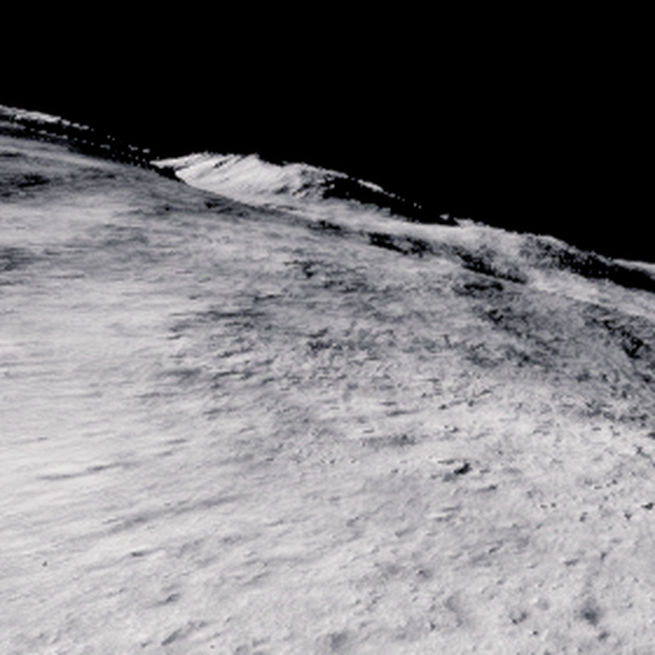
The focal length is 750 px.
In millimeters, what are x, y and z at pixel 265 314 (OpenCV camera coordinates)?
(-4300, -708, 57119)

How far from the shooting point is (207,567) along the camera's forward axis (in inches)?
490

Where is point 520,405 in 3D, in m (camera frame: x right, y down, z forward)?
(10.00, 4.12, 37.22)

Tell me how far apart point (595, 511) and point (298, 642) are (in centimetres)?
1040

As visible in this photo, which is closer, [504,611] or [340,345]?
[504,611]

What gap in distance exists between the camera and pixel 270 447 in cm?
2246

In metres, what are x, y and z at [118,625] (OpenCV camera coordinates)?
(-2.77, 4.07, 10.28)

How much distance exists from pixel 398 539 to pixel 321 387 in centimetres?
2125

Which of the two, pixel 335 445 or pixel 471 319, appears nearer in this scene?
pixel 335 445

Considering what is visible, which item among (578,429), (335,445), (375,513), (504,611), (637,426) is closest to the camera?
(504,611)

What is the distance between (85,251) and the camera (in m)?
71.7

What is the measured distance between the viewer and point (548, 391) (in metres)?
44.9

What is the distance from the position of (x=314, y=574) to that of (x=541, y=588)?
12.5 ft

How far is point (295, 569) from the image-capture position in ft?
40.7

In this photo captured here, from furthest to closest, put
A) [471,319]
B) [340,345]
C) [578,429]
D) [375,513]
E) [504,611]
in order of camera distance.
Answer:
1. [471,319]
2. [340,345]
3. [578,429]
4. [375,513]
5. [504,611]

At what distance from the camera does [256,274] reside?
74.4 m

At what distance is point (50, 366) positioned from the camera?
35260mm

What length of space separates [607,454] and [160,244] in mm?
64738

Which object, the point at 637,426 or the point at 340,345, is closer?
the point at 637,426

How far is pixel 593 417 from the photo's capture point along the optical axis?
37.1 metres

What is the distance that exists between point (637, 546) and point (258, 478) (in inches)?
358

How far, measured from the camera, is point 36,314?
47.2m

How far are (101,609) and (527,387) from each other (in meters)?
38.0
